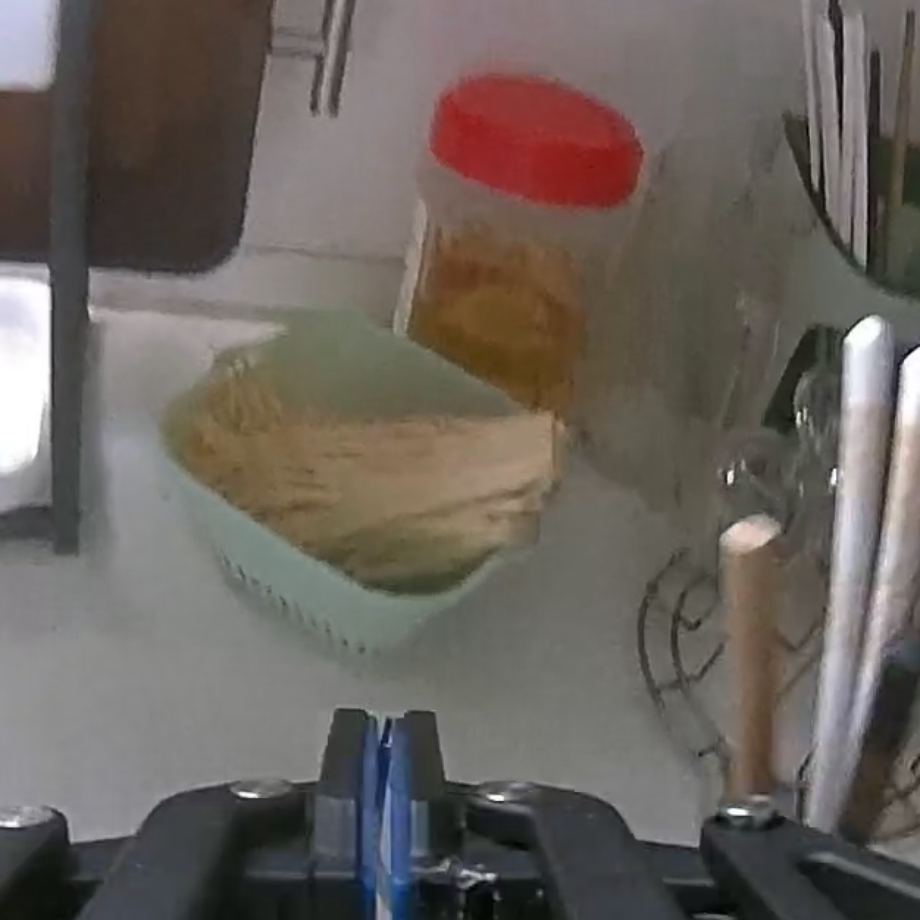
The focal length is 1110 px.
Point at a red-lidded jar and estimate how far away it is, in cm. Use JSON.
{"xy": [529, 171], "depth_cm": 44.0}
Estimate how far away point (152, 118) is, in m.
0.424
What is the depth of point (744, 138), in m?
0.521
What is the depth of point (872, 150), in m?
0.431
